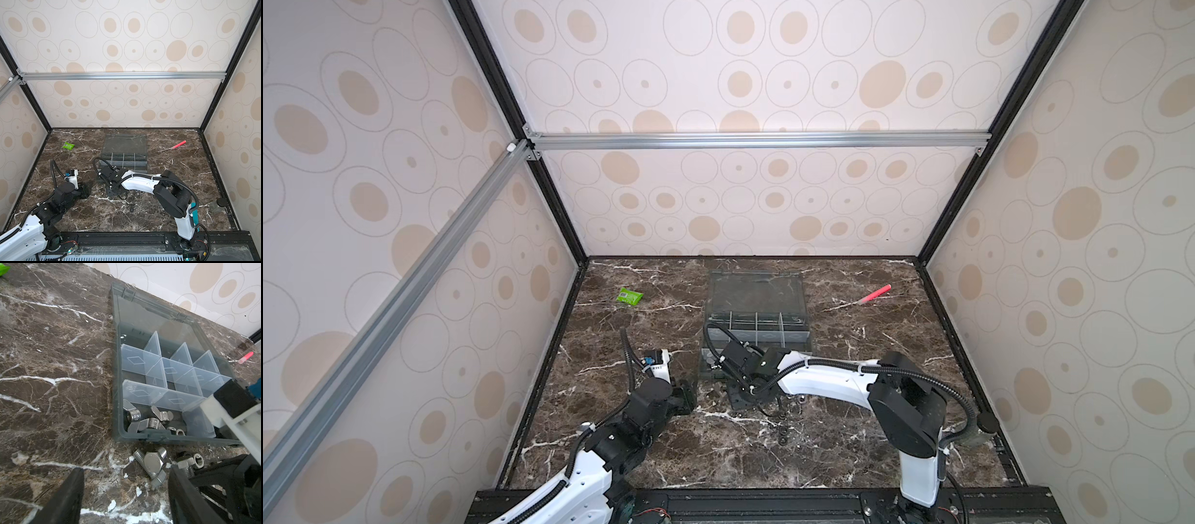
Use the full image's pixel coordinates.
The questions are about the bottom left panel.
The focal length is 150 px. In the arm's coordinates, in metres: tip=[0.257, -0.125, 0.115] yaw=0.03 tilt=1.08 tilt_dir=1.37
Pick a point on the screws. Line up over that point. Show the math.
Screws: at (151, 464)
Where the gripper would land: (89, 485)
Offset right in the picture ≈ 0.071 m
Offset up in the picture ≈ 0.021 m
Picture right, in the arm's axes = (cos(yaw), sin(yaw)) = (cos(0.03), sin(0.03)) = (1.000, 0.030)
Picture up, in the arm's axes = (-sin(yaw), cos(yaw)) = (-0.030, 1.000)
Move = offset right × picture right + offset up × picture up = 0.071 × (1.000, 0.030) + 0.021 × (-0.030, 1.000) = (0.070, 0.023) m
New position = tip + move = (0.257, -0.125) + (0.070, 0.023) = (0.327, -0.102) m
Length of the move = √(0.070² + 0.023²) = 0.074 m
Lined up to begin with (within 0.02 m)? 0.074 ≥ 0.02, so no
